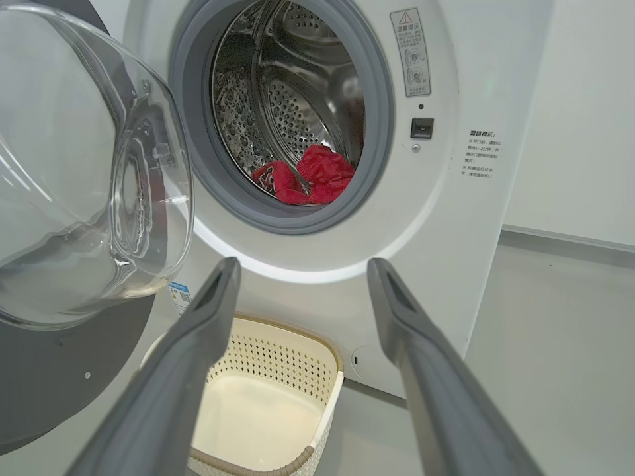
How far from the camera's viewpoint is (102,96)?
0.265m

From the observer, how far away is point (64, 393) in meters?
0.260

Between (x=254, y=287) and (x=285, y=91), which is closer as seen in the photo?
(x=254, y=287)

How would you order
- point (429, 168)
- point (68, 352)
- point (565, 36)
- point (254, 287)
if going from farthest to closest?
point (565, 36) → point (254, 287) → point (429, 168) → point (68, 352)

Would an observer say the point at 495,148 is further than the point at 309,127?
No

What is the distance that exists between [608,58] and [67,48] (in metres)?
0.944

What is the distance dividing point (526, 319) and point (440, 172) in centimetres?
57.3

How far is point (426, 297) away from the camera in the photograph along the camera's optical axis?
0.434 m

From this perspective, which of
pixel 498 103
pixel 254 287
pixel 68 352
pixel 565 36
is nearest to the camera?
pixel 68 352

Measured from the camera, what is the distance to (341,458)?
0.490 meters

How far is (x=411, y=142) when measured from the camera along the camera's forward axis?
37.0 centimetres

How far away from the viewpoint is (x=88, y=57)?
0.840 ft

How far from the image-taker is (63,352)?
264mm

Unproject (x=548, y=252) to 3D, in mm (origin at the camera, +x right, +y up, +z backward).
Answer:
(659, -43, -986)

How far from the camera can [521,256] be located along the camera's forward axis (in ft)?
3.186

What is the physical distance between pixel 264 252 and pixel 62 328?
1.009 feet

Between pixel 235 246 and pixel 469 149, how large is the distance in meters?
0.372

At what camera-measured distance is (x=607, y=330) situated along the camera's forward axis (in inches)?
28.39

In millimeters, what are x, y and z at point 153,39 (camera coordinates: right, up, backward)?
(-220, 266, -431)

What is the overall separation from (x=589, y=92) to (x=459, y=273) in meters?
0.649

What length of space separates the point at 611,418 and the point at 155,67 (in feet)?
2.971

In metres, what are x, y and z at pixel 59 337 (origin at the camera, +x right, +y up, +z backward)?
(-0.227, -0.087, -0.261)
